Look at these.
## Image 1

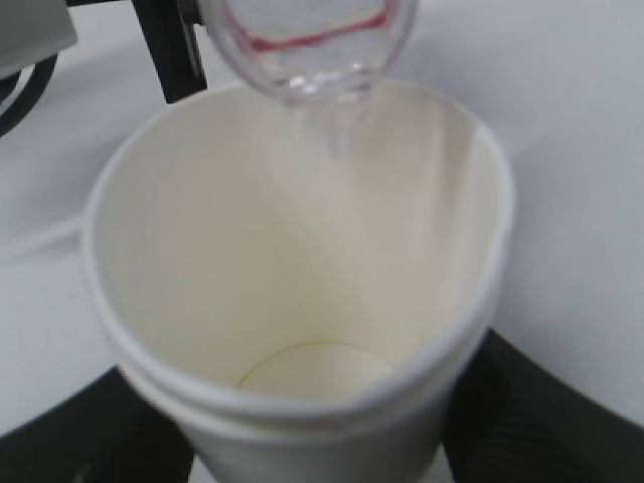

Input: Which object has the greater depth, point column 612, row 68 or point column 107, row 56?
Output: Point column 107, row 56 is farther.
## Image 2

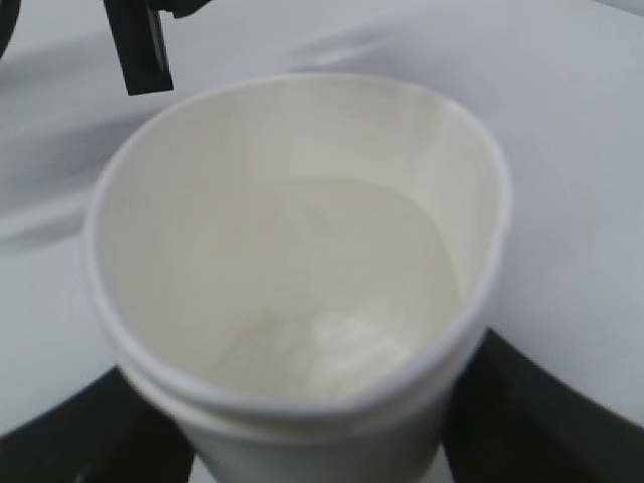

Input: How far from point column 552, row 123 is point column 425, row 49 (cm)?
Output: Around 11.1 cm, point to point.
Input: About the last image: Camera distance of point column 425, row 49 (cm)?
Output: Close to 33.8 cm.
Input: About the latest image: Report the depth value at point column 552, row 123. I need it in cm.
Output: Its depth is about 26.4 cm.
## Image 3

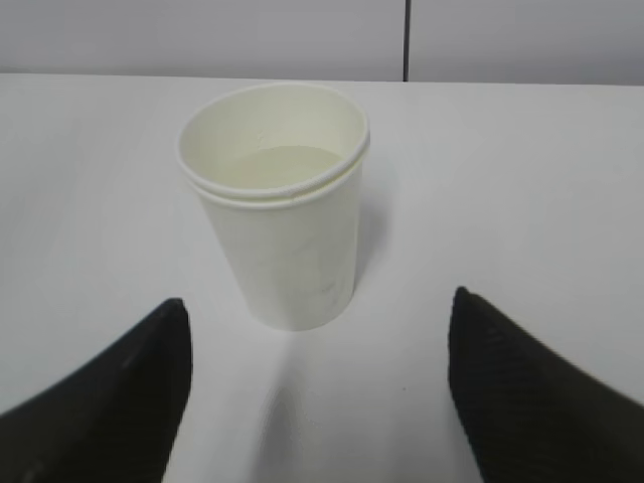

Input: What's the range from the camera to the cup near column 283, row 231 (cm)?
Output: The cup near column 283, row 231 sits about 16.6 cm away.
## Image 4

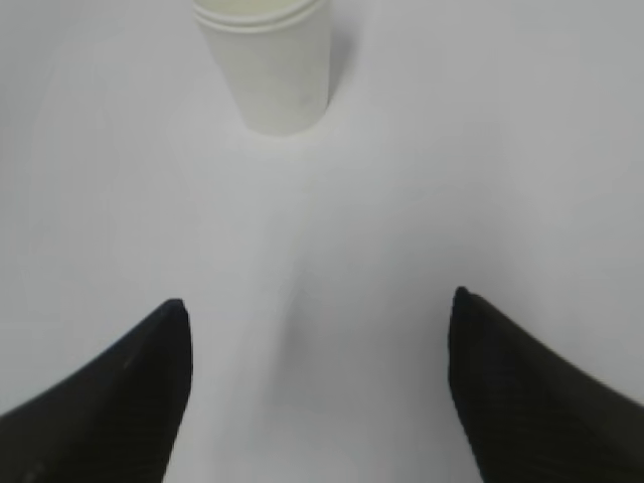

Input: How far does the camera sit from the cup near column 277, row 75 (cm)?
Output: Roughly 23.3 cm from the viewpoint.
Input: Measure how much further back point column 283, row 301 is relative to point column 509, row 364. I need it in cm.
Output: 14.5 cm, approximately.
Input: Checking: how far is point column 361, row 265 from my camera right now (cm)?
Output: Looks like 24.3 cm.
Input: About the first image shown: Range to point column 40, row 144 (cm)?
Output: Its depth is about 31.6 cm.
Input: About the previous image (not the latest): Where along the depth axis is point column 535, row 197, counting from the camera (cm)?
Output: 27.8 cm from the camera.
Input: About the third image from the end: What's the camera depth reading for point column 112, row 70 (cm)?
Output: 34.8 cm from the camera.
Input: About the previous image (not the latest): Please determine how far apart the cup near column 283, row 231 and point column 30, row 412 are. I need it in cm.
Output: Close to 10.1 cm.
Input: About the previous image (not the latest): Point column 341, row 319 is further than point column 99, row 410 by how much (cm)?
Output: About 15.2 cm.
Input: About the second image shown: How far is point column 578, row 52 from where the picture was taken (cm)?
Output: 31.6 cm.
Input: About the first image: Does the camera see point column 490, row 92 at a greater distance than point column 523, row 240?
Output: yep
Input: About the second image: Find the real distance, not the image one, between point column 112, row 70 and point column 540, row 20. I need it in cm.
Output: About 30.4 cm apart.
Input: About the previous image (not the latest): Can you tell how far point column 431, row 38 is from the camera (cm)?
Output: The camera is 37.5 cm from point column 431, row 38.
